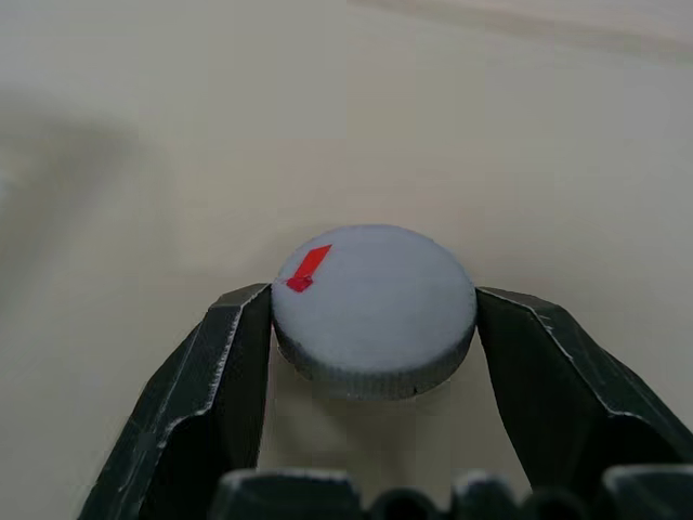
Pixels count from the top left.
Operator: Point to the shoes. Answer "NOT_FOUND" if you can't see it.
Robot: NOT_FOUND
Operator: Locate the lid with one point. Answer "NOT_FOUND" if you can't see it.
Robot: (x=375, y=309)
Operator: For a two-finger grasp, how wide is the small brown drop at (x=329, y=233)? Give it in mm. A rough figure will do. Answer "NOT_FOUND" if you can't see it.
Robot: NOT_FOUND
